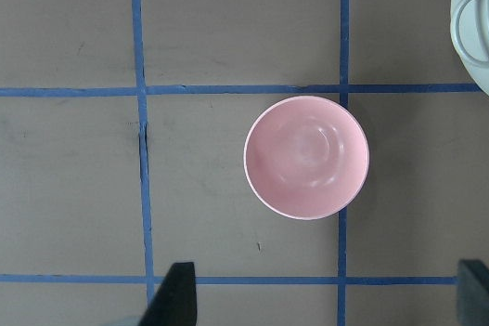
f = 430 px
[request] Along the gripper's forward direction, how far do the fingertips have left to the bowl @ (307, 156) in centimeters?
[reply] roughly 34.6 cm
